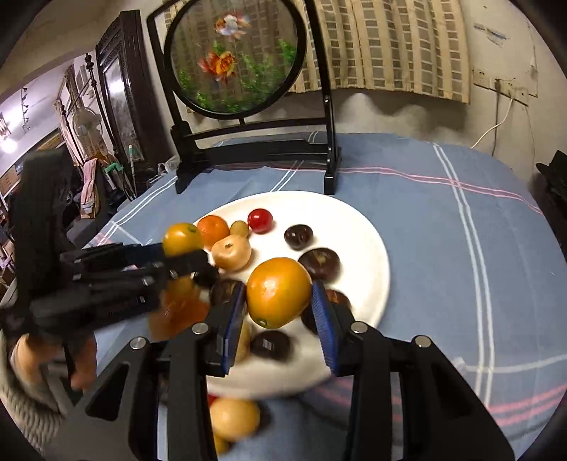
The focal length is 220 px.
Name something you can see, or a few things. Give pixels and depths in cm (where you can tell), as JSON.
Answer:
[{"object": "round goldfish panel", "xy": [234, 57], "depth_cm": 29.4}, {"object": "black stand", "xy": [255, 148], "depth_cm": 41.8}, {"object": "pale fruit", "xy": [234, 418]}, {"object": "blue cloth", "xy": [460, 231], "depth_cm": 20.5}, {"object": "white plate", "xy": [369, 270], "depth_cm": 18.9}]

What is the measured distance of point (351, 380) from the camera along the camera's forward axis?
0.453ft

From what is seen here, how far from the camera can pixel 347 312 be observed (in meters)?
0.086

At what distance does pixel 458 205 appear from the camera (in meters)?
0.236

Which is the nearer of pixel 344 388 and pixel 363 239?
pixel 344 388

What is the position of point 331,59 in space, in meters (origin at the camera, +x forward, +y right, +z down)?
(0.638, 0.196, -0.676)

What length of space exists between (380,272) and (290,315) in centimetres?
10.6

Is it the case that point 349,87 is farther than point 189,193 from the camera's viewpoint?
Yes

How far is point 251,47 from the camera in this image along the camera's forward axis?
27.5 centimetres

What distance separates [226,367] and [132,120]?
169.0 cm

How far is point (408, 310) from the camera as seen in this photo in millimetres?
166

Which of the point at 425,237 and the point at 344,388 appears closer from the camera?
the point at 344,388

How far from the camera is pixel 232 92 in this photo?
0.347 metres

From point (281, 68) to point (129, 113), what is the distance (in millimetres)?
1466

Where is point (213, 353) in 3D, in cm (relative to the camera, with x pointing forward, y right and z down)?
(6.5, -2.3, 4.2)

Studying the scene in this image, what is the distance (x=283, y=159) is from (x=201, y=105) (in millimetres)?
214

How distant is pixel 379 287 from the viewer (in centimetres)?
16.3

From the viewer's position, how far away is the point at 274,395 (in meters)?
0.115
